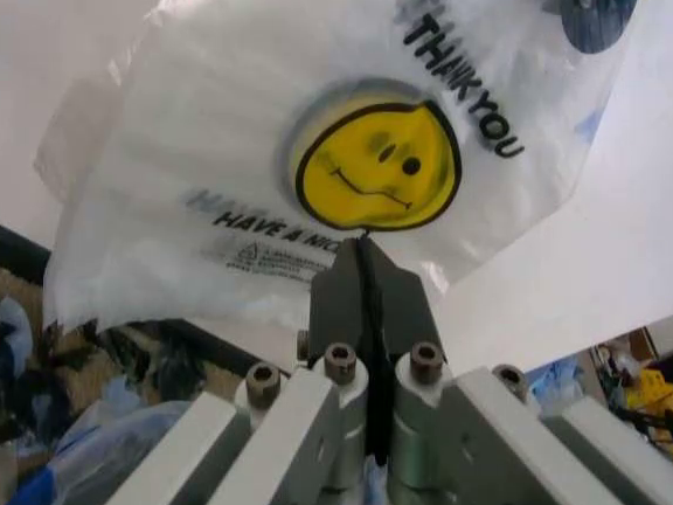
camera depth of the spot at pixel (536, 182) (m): 0.325
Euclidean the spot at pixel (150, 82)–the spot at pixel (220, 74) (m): 0.034
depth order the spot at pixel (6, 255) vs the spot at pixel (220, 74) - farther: spot at pixel (6, 255)
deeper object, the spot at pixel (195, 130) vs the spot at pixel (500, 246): spot at pixel (500, 246)
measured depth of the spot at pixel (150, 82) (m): 0.185
